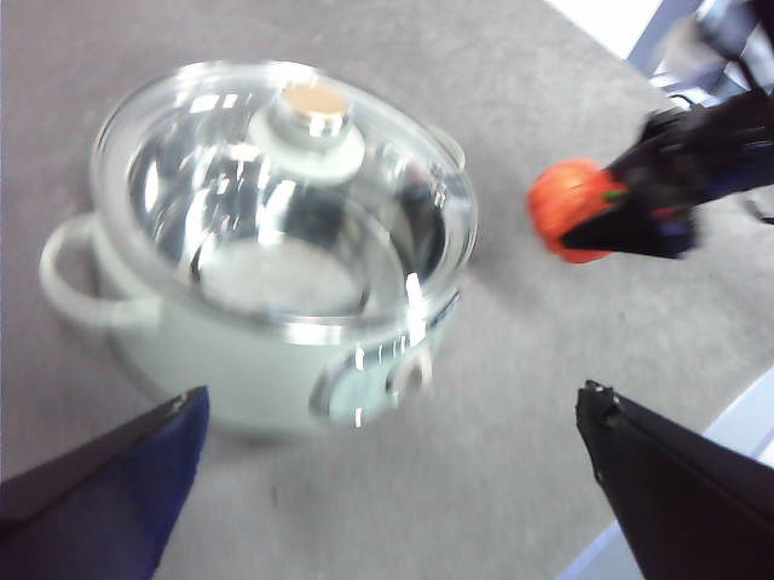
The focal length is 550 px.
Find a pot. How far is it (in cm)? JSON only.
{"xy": [260, 328], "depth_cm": 28.6}
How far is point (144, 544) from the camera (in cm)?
10.2
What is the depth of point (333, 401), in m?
0.34
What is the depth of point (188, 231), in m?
0.42
